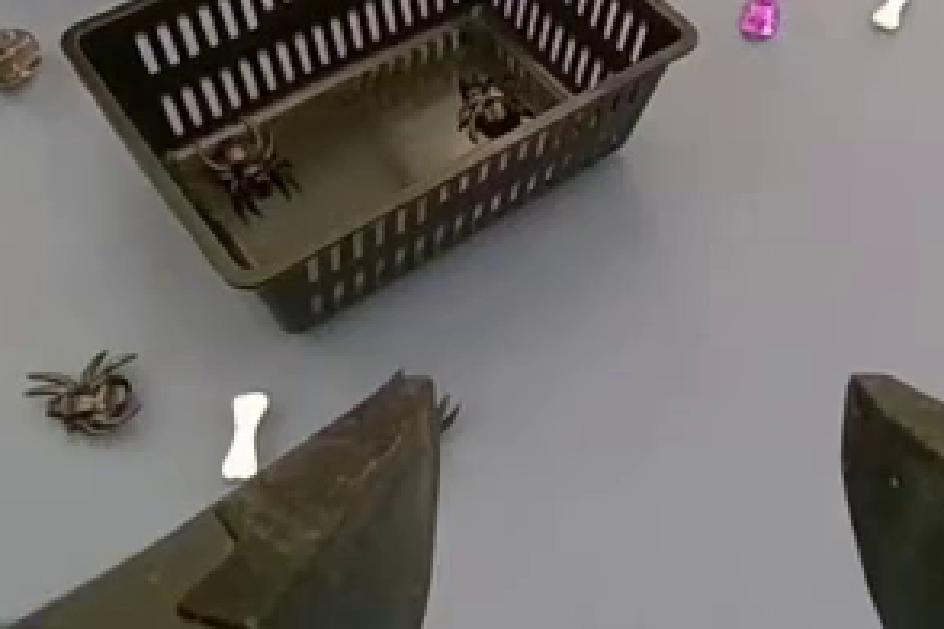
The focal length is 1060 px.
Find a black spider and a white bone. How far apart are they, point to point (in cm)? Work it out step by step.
Black spider: pixel (94, 405), depth ≈ 28.8 cm
White bone: pixel (252, 402), depth ≈ 29.0 cm
Difference across the image ≈ 4.3 cm
Depth difference = 29.0 - 28.8 = 0.2 cm
Distance = √(difference across the image² + depth difference²) = √(4.3² + 0.2²) = 4.3 cm
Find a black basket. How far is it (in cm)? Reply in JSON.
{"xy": [322, 46], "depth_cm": 35.2}
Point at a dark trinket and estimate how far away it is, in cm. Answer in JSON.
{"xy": [245, 162], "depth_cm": 33.9}
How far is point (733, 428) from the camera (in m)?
0.296
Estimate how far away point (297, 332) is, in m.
0.306
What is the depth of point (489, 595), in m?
0.265
